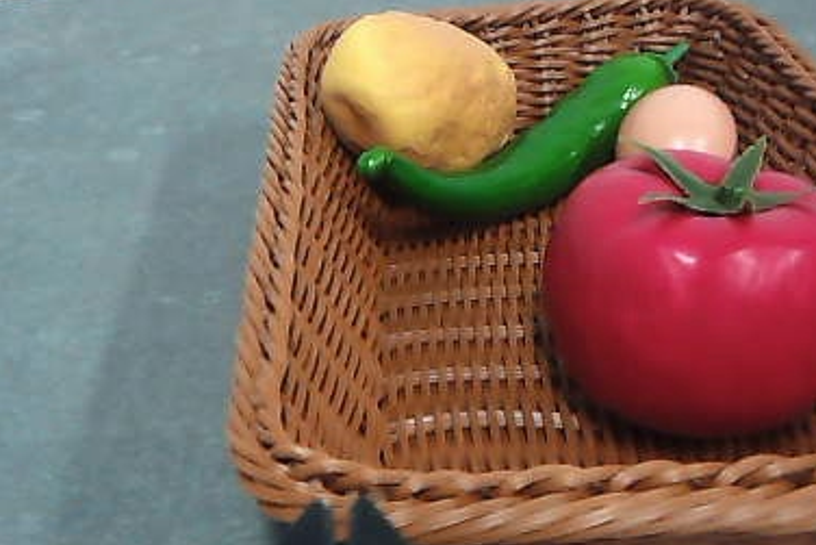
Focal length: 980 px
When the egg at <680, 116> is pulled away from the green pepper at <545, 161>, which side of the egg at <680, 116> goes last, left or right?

left

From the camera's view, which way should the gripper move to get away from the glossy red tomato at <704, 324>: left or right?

left

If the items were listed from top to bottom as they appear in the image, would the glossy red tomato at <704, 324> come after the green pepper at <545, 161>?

yes

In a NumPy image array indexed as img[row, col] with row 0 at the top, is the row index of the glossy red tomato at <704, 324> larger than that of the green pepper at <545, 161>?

yes

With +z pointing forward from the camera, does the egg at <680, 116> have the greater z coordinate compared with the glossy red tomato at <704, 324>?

yes

